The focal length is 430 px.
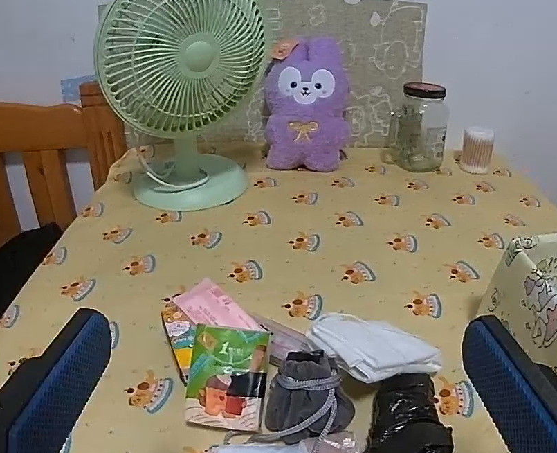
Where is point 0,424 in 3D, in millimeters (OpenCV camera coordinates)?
(-52, 38, 62)

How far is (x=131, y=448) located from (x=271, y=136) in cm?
52.6

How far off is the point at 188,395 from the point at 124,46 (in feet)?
1.152

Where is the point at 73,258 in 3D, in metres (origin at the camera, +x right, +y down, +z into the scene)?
(-0.238, 0.041, 0.457)

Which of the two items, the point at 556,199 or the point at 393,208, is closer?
the point at 393,208

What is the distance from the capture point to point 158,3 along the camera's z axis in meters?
0.400

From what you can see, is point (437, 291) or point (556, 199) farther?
point (556, 199)

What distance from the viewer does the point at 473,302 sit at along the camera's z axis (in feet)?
1.284

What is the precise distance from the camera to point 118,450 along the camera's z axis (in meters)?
0.254

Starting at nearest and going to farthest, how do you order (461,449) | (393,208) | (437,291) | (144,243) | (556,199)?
(461,449) → (437,291) → (144,243) → (393,208) → (556,199)

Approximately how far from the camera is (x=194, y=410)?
0.867 ft

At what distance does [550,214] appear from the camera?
54.1 cm

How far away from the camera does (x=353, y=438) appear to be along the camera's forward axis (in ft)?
0.819

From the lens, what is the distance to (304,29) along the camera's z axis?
67.7 cm

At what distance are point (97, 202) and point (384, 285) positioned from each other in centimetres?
41.0

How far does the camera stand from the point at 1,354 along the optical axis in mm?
315

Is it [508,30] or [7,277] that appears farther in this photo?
[7,277]

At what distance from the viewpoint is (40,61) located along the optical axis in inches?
26.80

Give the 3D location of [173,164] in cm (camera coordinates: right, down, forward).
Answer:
(-15.7, -9.1, 61.8)

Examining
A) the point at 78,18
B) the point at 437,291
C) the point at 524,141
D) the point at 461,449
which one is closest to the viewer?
the point at 461,449

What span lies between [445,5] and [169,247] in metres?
0.618

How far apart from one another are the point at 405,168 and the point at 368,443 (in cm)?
52.1

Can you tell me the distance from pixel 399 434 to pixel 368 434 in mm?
44
